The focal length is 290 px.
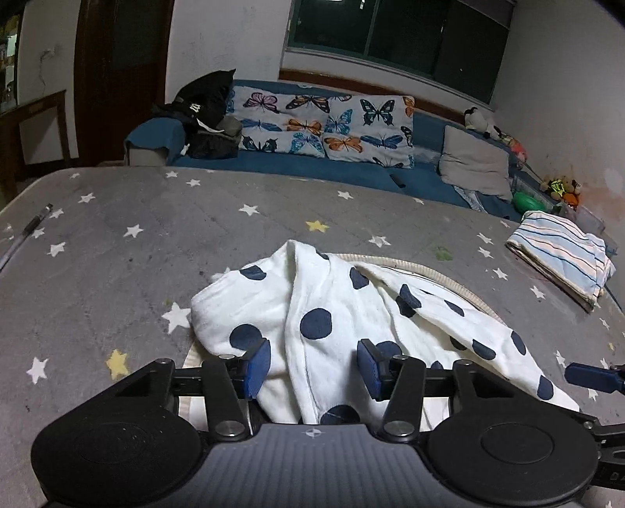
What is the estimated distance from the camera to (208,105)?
4.306 ft

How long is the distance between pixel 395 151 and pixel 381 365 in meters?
1.770

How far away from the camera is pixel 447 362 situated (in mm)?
167

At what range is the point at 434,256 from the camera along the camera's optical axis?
33.2 cm

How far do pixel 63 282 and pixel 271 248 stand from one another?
21.4 centimetres

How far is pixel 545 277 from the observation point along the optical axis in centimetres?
36.0

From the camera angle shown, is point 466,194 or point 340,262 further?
point 466,194

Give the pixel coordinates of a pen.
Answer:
(27, 231)

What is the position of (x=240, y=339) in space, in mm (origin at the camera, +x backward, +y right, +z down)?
(-159, -41, 36)

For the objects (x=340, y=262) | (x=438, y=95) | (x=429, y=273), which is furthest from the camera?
(x=438, y=95)

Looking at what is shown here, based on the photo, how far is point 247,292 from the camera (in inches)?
6.78

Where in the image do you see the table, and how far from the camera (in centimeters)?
(156, 235), 27.2 centimeters

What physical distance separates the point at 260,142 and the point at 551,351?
1516mm

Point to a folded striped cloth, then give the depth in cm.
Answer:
(563, 258), 34.9 cm

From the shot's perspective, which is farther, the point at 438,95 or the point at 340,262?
the point at 438,95

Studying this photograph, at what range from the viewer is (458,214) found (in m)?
0.451

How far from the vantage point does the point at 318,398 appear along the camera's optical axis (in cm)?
13.9

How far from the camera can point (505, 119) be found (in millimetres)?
2016

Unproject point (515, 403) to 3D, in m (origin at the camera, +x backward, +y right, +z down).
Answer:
(-0.062, 0.056, 0.036)

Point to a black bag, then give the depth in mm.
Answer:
(207,113), 1221 mm

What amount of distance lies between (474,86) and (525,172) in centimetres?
110.8
